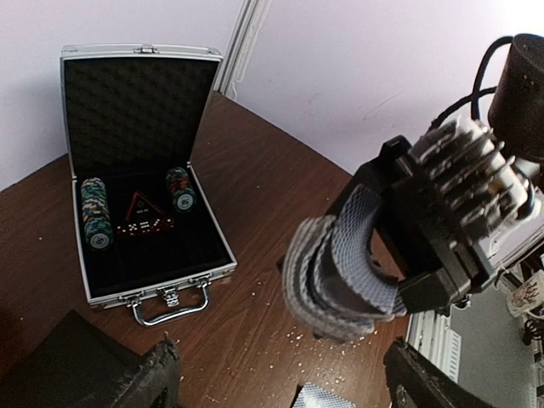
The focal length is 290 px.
Operator: What is the true 3D distance from the point at (445,98) to the point at (467,88)? Reply in plain English.
Robot: As the crow flies, the point at (445,98) to the point at (467,88) is 2.3 inches.
Operator: Say which is more distant from the camera: the point at (445,98) or the point at (502,260). Reply in plain English.
Robot: Comparing the point at (445,98) with the point at (502,260), the object at greater depth is the point at (502,260).
Operator: Let me know the depth of the point at (426,70). Reply in plain English.
Robot: The camera depth at the point at (426,70) is 21.7 inches.
Operator: How much distance separates the camera from the point at (129,337)? Reply in plain English.
Robot: The point at (129,337) appears at a camera distance of 11.5 inches.
Operator: ok so the point at (467,88) and the point at (188,305), which one is further away from the camera in this shot
Reply in plain English.
Robot: In this photo, of the point at (467,88) and the point at (188,305), the more distant one is the point at (467,88).
